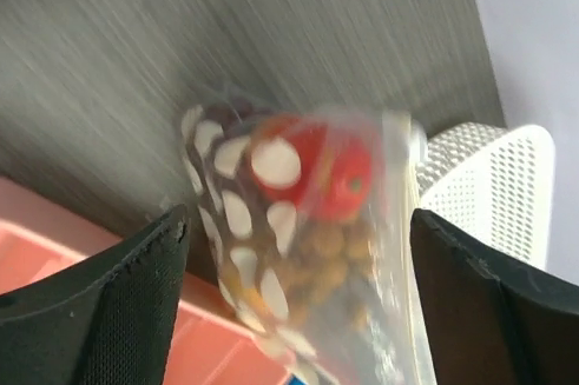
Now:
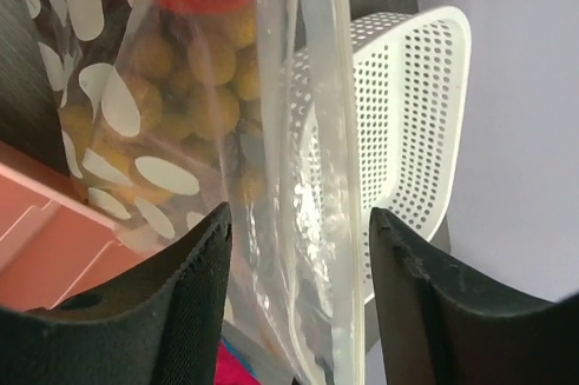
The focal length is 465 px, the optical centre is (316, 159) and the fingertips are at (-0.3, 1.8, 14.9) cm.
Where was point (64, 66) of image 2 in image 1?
[219, 234]
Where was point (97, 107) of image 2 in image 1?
[244, 276]
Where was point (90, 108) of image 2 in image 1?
[239, 274]
